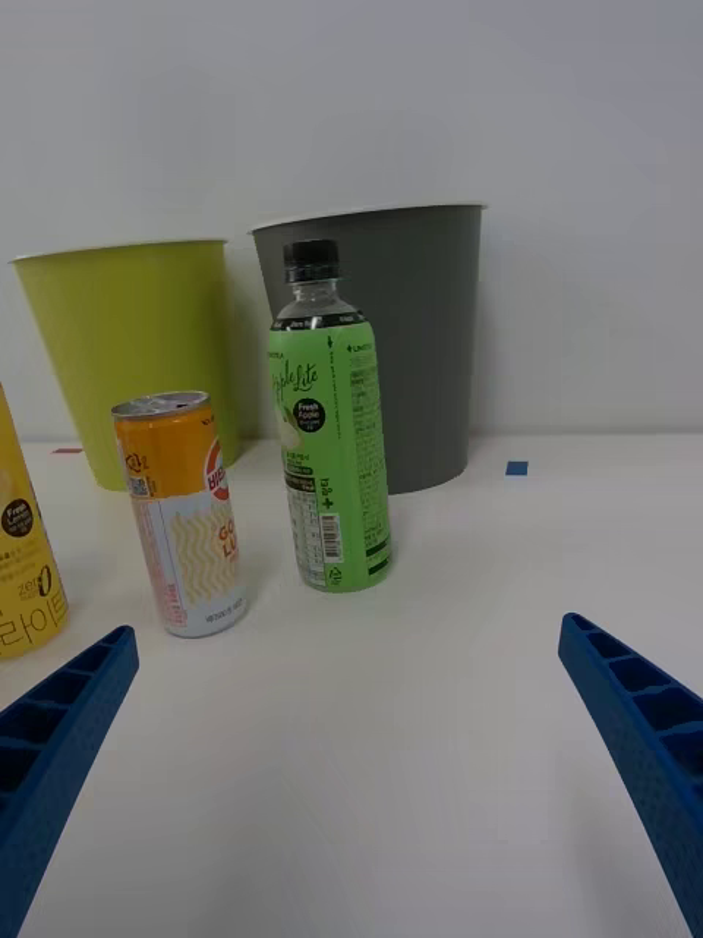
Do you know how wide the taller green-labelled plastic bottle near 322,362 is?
6.1 centimetres
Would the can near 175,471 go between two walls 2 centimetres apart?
no
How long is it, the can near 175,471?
13.8 centimetres
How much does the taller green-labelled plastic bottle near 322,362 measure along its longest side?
20.7 centimetres
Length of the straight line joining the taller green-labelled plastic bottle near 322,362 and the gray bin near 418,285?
16.6 centimetres
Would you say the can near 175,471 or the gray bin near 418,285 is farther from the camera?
the gray bin
